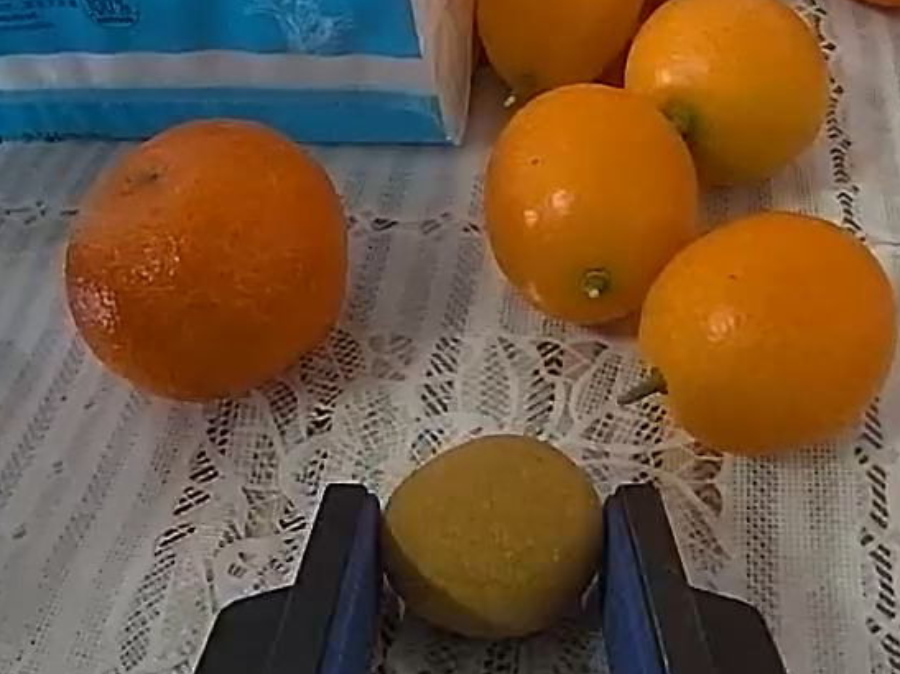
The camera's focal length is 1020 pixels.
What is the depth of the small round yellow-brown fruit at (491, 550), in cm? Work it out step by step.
Actual size ≈ 2.3 cm
Edges: (491, 436), (491, 638)
Size in the image = 638 - 436 = 202 px
Depth = focal length · actual size / size in the image = 1020 · 2.3 / 202 = 11.6 cm
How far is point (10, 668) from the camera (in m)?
0.118
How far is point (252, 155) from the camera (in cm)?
14.0
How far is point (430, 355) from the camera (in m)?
0.153
